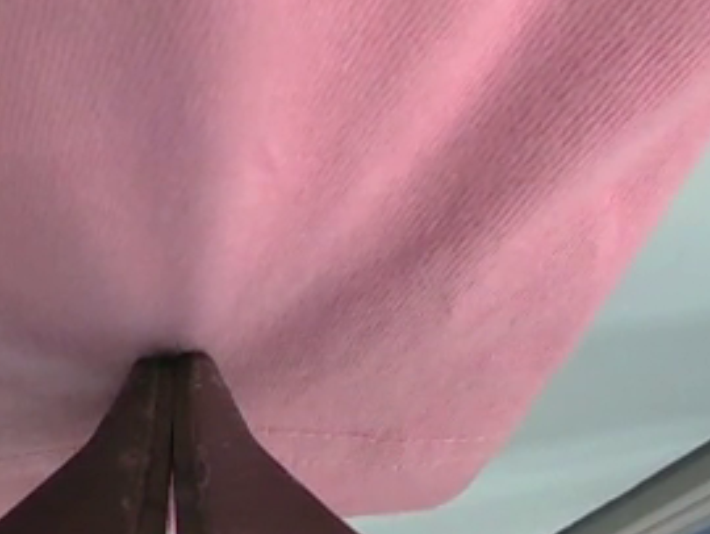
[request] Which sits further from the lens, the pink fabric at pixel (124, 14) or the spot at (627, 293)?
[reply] The spot at (627, 293).
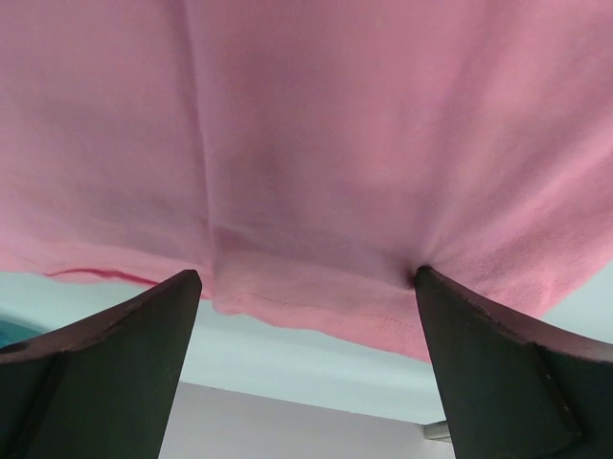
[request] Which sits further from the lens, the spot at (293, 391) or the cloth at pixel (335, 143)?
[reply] The spot at (293, 391).
